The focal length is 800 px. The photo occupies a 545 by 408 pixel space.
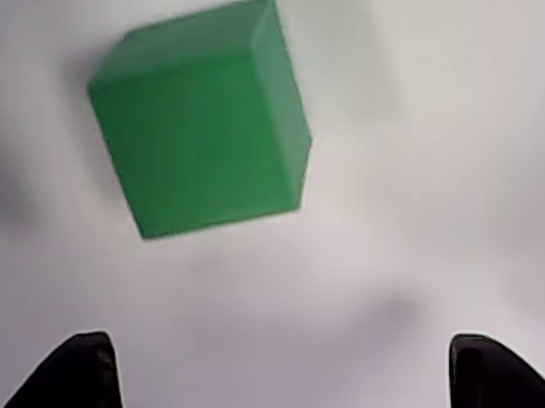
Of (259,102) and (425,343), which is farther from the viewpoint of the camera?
(425,343)

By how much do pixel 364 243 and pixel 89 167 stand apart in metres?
0.040

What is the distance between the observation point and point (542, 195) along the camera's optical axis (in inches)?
4.18

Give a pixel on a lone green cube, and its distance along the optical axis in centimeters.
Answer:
[204,118], 8.7 centimeters

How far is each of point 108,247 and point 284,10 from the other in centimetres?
4.3

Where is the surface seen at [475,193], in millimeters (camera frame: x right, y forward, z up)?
(28, 107, 1)

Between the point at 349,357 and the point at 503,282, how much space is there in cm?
2.6

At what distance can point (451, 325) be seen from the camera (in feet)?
0.381

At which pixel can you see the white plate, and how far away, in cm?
[478,68], 10.0 cm

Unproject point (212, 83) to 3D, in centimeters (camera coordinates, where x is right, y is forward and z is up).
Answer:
(-0.6, 8.5, 1.3)

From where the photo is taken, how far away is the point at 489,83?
100mm

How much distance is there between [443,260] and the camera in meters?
0.112

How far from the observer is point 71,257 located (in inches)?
4.52

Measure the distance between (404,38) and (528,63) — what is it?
0.055 ft

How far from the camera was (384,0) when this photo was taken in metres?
0.097

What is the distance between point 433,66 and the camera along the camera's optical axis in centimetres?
10.0

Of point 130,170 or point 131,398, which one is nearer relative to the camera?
point 130,170

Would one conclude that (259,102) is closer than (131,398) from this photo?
Yes

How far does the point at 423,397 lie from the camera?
0.122 meters
